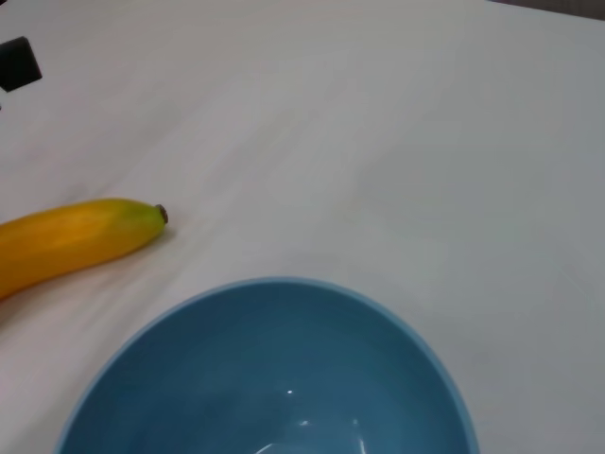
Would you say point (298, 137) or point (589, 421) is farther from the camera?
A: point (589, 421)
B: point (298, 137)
B
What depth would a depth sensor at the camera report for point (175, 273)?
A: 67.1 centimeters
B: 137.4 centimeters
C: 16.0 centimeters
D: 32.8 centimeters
D
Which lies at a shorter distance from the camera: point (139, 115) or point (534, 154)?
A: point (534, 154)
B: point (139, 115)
A
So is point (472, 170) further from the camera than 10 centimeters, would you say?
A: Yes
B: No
A
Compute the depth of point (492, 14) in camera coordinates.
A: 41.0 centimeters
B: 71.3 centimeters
A
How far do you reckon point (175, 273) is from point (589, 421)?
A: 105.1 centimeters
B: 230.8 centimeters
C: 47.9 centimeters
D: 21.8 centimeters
D
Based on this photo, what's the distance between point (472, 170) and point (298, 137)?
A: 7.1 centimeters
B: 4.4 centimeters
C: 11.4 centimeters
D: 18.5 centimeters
C
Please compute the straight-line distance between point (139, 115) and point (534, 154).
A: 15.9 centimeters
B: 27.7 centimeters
B
